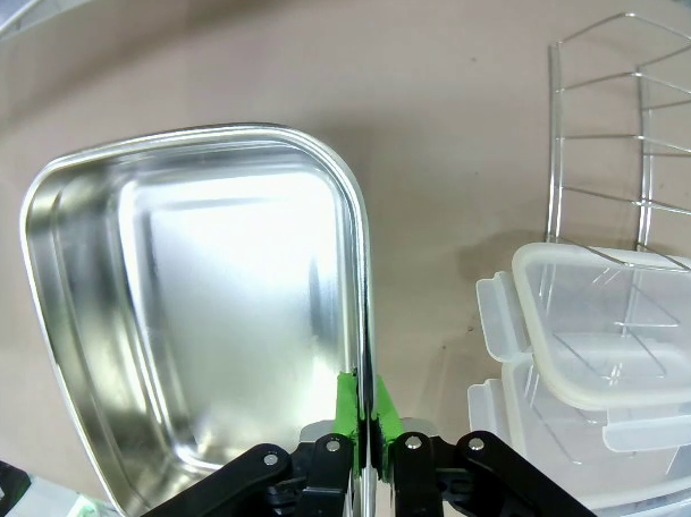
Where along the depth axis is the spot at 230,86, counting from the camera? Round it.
About 30 centimetres
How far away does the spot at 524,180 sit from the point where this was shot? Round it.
About 28 centimetres
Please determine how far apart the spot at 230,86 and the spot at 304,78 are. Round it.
About 6 centimetres
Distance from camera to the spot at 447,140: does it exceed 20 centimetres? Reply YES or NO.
YES
